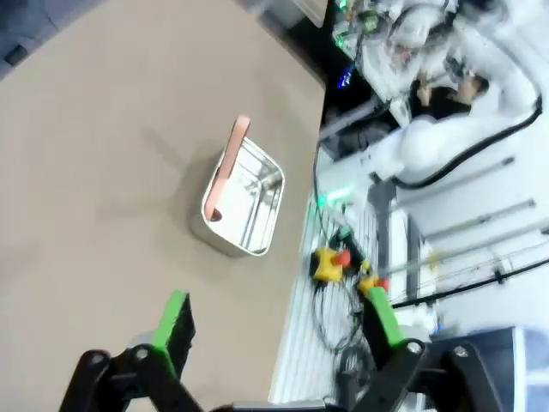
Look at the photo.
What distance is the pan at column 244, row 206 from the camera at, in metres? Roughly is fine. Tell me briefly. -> The pan at column 244, row 206 appears at a camera distance of 0.54 m.
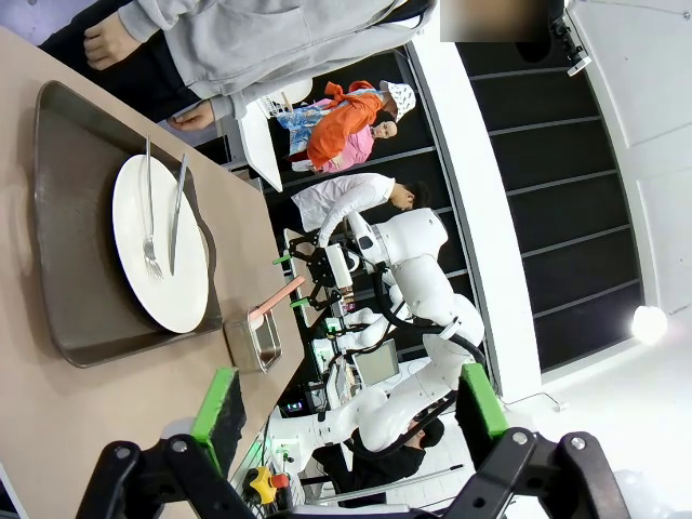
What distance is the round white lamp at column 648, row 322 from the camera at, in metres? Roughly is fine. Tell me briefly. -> The round white lamp at column 648, row 322 appears at a camera distance of 2.46 m.
